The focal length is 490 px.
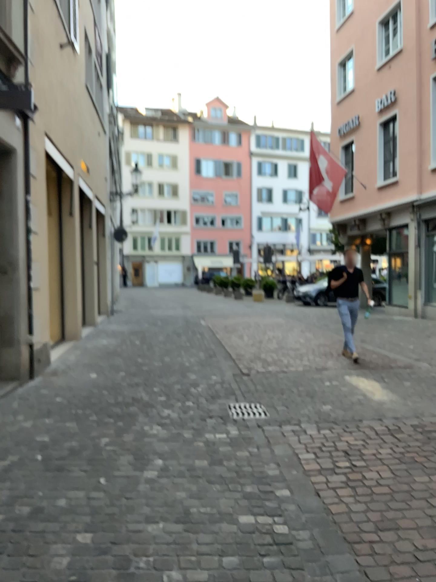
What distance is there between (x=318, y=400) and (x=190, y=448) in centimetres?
167

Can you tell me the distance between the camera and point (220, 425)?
13.3 ft

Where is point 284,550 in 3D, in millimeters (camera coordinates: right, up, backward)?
(318, -1263, -2316)

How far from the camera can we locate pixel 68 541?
231 centimetres

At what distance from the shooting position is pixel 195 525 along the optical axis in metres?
2.49

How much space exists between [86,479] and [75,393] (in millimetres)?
2061

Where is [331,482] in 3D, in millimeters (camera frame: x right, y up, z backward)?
(705, -1215, -2998)

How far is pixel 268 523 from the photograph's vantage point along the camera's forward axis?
8.34 feet

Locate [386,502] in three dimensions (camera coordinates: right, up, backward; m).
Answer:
(0.94, -1.22, -2.72)

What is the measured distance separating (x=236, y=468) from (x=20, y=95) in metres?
3.80

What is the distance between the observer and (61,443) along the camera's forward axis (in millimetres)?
3566

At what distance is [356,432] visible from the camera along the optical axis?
3.85 meters

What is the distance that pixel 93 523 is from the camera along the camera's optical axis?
2479mm

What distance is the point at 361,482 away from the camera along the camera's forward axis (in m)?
2.98

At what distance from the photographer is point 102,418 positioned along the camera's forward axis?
4.16m
